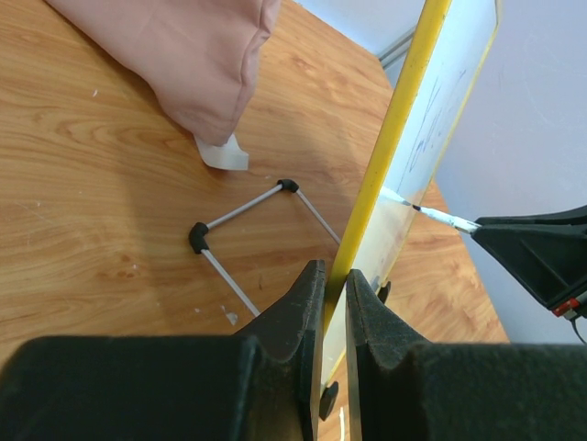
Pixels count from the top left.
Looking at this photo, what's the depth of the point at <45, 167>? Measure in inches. approximately 10.2 inches
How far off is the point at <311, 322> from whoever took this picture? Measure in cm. approximately 9.0 centimeters
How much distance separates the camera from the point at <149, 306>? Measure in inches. approximately 10.4 inches
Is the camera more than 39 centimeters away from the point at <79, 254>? no
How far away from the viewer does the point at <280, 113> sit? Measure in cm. approximately 48.2 centimeters
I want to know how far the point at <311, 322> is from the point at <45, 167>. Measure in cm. approximately 23.6 centimeters
